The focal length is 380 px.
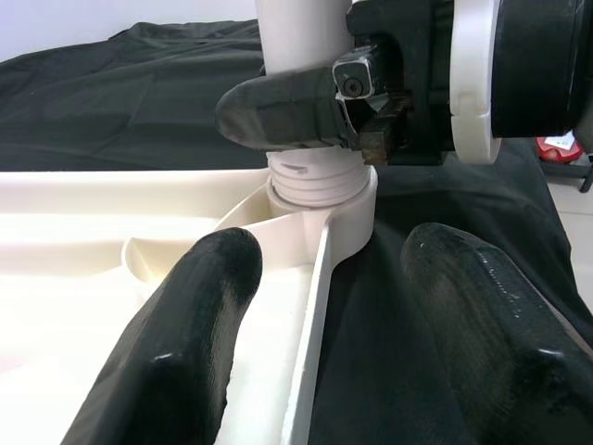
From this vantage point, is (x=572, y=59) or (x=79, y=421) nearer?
(x=79, y=421)

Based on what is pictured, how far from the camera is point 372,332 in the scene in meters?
0.155

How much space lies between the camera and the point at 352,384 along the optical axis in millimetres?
139

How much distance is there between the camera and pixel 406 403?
13.2 centimetres

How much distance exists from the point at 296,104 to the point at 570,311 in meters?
0.142

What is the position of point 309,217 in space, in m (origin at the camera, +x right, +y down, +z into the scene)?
(0.004, -0.003, 0.168)

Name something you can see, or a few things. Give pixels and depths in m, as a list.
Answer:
- corner socket (346,218): 0.174 m

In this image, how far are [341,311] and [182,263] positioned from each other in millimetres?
101

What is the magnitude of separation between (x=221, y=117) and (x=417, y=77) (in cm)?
7.7

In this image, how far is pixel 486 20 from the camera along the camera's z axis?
96mm

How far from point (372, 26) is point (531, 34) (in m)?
0.042

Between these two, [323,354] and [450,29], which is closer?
[450,29]

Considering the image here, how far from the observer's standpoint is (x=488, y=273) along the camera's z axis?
0.068 metres

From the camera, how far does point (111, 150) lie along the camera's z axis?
11.38 inches

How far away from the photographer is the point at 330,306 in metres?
0.166

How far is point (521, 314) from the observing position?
0.060 m

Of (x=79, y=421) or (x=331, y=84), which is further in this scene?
(x=331, y=84)

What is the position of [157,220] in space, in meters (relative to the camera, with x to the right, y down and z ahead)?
(-0.078, -0.002, 0.206)
